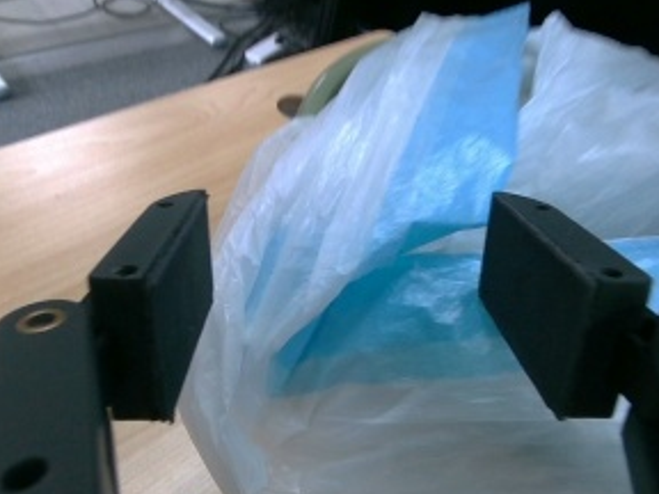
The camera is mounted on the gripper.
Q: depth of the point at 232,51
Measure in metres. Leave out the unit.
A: 1.730
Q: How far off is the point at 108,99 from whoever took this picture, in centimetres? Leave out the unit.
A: 146.7
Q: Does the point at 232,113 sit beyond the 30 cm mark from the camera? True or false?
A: true
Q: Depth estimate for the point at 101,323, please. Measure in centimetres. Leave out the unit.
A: 7.6
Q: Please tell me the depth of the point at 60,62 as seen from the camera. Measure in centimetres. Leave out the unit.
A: 154.2
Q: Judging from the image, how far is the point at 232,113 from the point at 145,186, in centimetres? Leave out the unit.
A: 13.5
